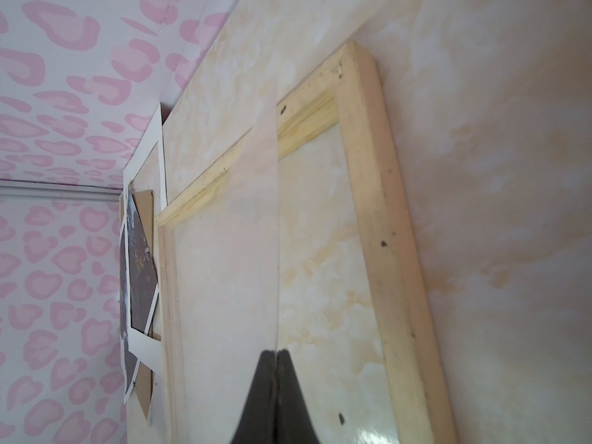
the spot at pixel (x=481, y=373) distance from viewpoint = 102 millimetres
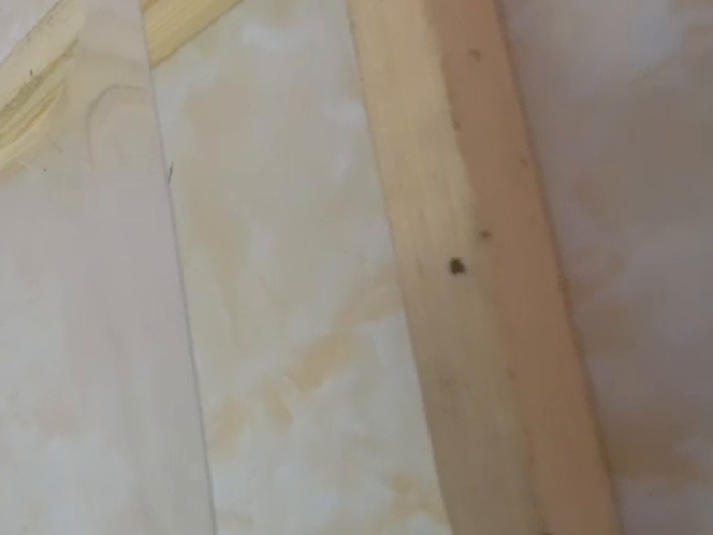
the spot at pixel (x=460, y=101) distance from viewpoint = 109 millimetres
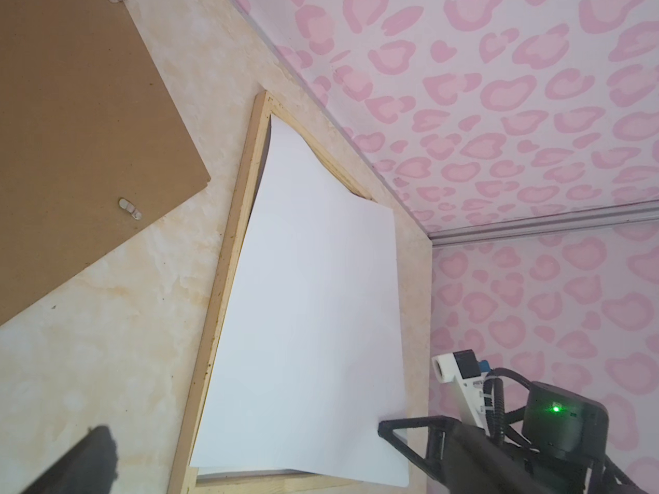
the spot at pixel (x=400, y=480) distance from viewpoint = 494 millimetres
